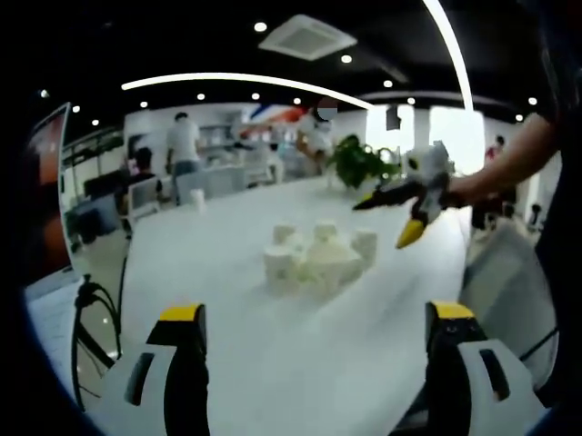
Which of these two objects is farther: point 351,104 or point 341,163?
point 351,104

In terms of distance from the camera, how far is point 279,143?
410.3cm

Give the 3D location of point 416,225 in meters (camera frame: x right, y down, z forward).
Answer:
(0.143, 0.003, 0.239)

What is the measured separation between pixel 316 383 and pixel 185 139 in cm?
251.3

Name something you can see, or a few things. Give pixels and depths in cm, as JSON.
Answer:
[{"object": "lone cup", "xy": [196, 202], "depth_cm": 83.8}, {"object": "long white table", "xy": [218, 282], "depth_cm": 36.8}, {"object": "potted plant", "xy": [358, 163], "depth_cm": 85.6}]

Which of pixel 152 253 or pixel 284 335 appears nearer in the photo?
pixel 284 335

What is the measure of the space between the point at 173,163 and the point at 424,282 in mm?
2562

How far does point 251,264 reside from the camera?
0.436 metres

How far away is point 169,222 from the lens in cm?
69.1

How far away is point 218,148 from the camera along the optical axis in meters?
4.243

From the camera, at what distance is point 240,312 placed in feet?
0.969

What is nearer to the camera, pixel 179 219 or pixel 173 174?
pixel 179 219

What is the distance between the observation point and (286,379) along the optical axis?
189 millimetres

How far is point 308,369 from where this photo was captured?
8.04 inches

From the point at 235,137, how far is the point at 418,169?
17.029ft

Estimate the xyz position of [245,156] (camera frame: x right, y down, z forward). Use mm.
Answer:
(-1100, -1116, 2979)

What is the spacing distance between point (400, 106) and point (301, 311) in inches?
230.46

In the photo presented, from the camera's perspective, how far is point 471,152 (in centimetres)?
338.9
